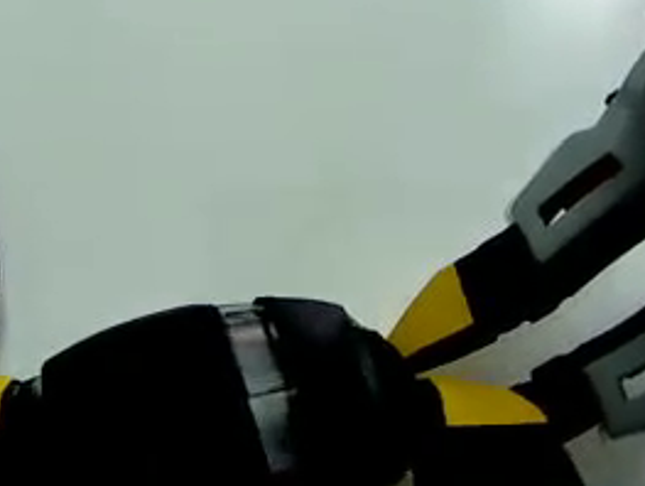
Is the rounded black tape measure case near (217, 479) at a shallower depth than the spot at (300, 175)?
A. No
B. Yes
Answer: B. Yes
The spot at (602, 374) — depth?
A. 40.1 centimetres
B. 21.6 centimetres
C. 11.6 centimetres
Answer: C. 11.6 centimetres
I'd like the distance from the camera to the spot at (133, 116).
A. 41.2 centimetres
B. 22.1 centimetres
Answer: B. 22.1 centimetres
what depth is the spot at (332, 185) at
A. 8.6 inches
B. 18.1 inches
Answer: A. 8.6 inches
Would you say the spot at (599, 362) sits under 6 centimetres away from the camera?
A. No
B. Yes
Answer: A. No
